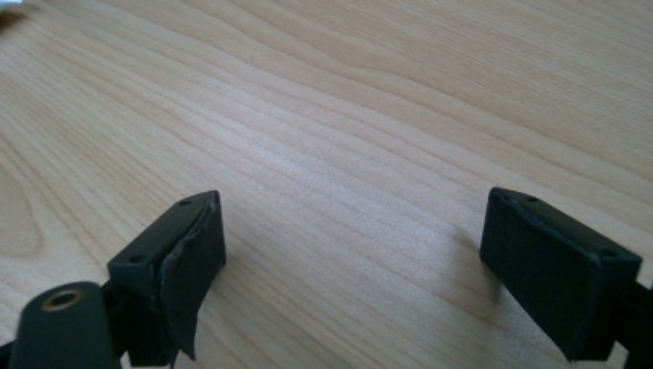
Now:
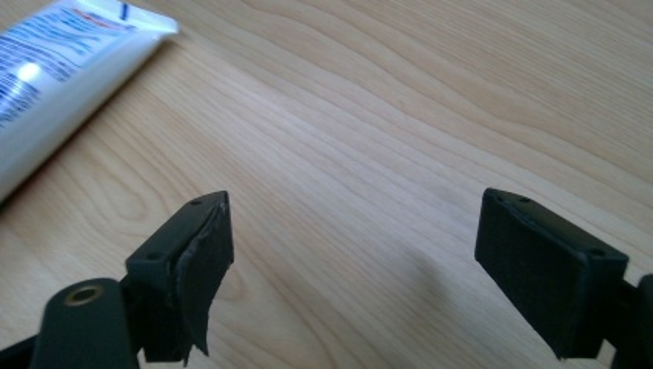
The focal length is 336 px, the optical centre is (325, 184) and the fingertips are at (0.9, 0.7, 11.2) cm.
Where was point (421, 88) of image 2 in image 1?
[274, 43]
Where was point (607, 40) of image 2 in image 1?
out of view
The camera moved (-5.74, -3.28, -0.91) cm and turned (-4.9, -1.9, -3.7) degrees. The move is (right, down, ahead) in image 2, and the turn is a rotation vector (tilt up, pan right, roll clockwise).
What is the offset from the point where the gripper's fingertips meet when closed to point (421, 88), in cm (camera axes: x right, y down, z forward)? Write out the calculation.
Match in image 1: (274, 43)
Lens distortion: small
Corrected for the turn = (274, 43) rotated by (4.9, 1.9, 3.7) degrees = (294, 6)
Disparity in x = 294 - 421 = -127 px
Pixels from centre = 294 - 325 = -31 px
Depth = (focal length * move right - pixels from centre * move ahead) / disparity = (336 * (-5.74) - (-31) * (-0.91)) / (-127) = (-1928.64 - 28.21) / (-127) = -1956.85 / (-127) = 15.4 cm
Right of the camera = (x - centre x) * depth / focal length = (421 - 325) * 15.4 / 336 = 4.4 cm
Down from the camera = (y - centre y) * depth / focal length = (88 - 184) * 15.4 / 336 = -4.4 cm
From the fingertips = (right, down, depth) - fingertips = (4.4, -4.4, 15.4) - (0.9, 0.7, 11.2) = (3.5, -5.1, 4.2) cm
If I closed now, would that point be between the fingertips? no
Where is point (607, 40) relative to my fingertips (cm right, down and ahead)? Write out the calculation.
Match in image 1: out of view, so can't triangulate
Estimated depth ≈ 16.5 cm
Right of the camera ≈ 14.0 cm
Down from the camera ≈ -7.1 cm
From the fingertips = (right, down, depth) - fingertips = (14.0, -7.1, 16.5) - (0.9, 0.7, 11.2) = (13.1, -7.8, 5.3) cm
If I closed now, would that point be between the fingertips? no
